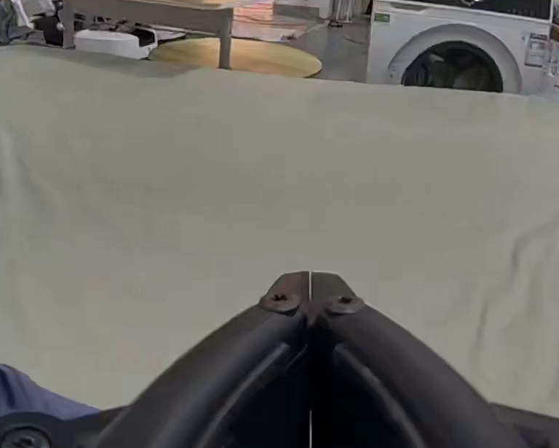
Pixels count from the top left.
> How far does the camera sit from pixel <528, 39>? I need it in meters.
1.026 m.
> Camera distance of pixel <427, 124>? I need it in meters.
About 0.706 m.
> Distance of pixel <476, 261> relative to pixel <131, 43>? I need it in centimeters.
Approximately 288.6 cm.
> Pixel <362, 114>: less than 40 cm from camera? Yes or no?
no
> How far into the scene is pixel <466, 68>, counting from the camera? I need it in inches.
45.9 in, roughly.
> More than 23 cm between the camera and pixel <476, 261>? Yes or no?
yes
